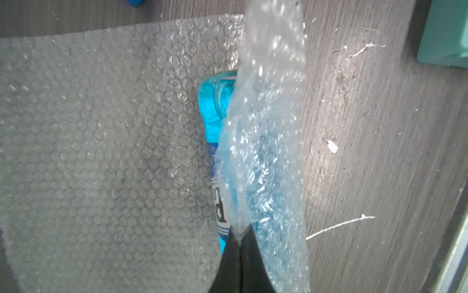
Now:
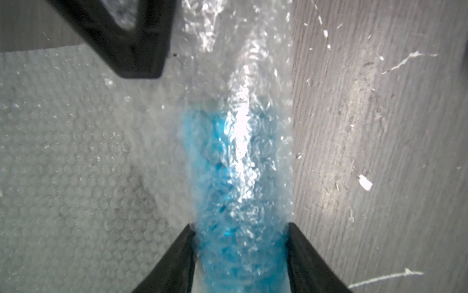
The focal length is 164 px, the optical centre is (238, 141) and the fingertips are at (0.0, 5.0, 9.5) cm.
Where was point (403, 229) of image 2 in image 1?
[360, 183]
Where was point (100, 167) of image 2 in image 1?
[106, 142]
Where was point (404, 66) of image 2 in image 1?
[362, 54]
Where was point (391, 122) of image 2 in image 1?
[352, 98]
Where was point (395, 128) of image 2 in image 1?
[355, 103]
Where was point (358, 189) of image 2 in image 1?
[327, 152]
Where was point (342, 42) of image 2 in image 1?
[315, 33]
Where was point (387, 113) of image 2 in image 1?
[349, 90]
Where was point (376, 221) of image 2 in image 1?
[340, 177]
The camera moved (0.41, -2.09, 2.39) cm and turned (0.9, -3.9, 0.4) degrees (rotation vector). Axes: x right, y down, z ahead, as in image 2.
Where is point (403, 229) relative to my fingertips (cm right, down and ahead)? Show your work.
In image 1: (360, 183)
Lens distortion: small
Corrected for the turn = (360, 183) rotated by (-0.9, 3.9, -0.4) degrees = (379, 187)
Disparity in y = 187 - 229 = -42 px
Pixels from centre = 187 - 141 = 46 px
Depth = (focal length * move down - pixels from centre * move ahead) / disparity = (164 * (-2.09) - 46 * 2.39) / (-42) = (-342.76 - 109.94) / (-42) = -452.7 / (-42) = 10.8 cm
Right of the camera ~ 10.9 cm
Down from the camera ~ 5.5 cm
From the fingertips = (right, down, depth) - fingertips = (10.9, 5.5, 10.8) - (0.0, 5.0, 9.5) = (10.9, 0.5, 1.3) cm
Is that point where the fingertips would close? no
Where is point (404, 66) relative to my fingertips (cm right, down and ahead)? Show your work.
In image 1: (362, 54)
Lens distortion: small
Corrected for the turn = (362, 54) rotated by (-0.9, 3.9, -0.4) degrees = (379, 52)
Disparity in x = 379 - 404 = -25 px
Pixels from centre = 379 - 238 = 141 px
Depth = (focal length * move right - pixels from centre * move ahead) / disparity = (164 * 0.41 - 141 * 2.39) / (-25) = (67.24 - 336.99) / (-25) = -269.75 / (-25) = 10.8 cm
Right of the camera ~ 11.0 cm
Down from the camera ~ -4.6 cm
From the fingertips = (right, down, depth) - fingertips = (11.0, -4.6, 10.8) - (0.0, 5.0, 9.5) = (11.0, -9.6, 1.3) cm
Is that point where the fingertips would close? no
